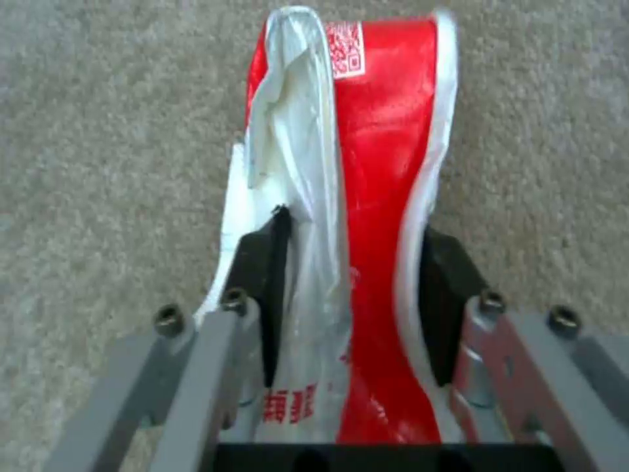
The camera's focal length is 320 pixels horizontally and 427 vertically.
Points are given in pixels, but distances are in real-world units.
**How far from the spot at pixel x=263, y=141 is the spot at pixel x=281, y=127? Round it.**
0.01 m.

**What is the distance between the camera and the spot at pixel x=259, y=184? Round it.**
0.12 m.

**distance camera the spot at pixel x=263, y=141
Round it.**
0.12 m.

